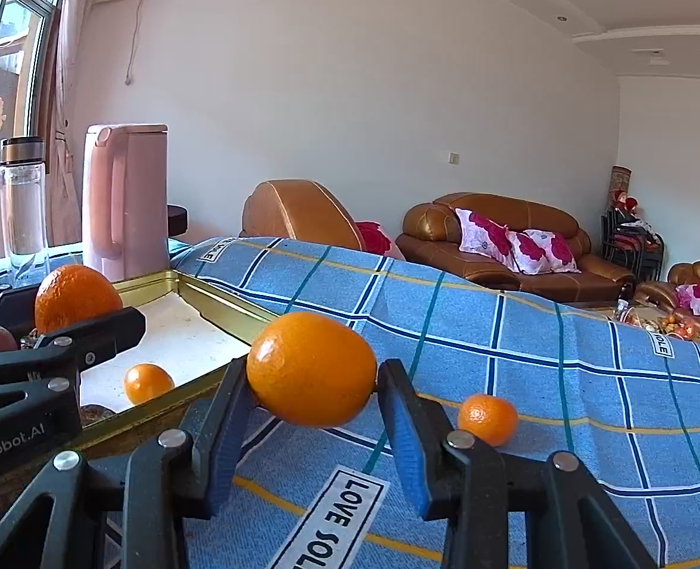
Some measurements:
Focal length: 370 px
### Compared with the small mandarin @ (488,418), is the spot at (110,99) closer to the camera? True or false?
False

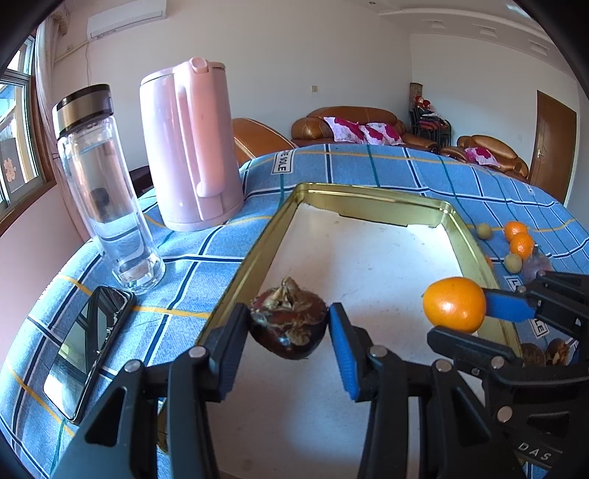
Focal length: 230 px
### Compared with the dark brown mangosteen @ (288,324), is the gold-rimmed tray @ (254,254) closer to the camera? True or false?
False

